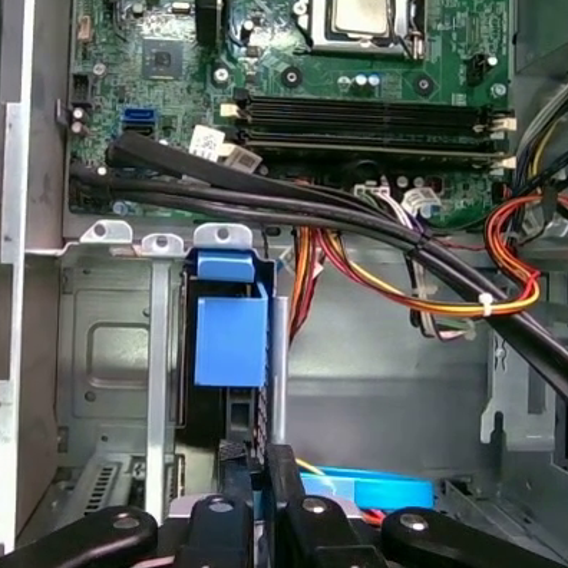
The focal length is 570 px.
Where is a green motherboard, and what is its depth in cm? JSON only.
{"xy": [141, 58], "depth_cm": 31.1}
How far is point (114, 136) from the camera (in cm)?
30.7
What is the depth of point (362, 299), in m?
0.331
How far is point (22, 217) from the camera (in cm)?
15.6
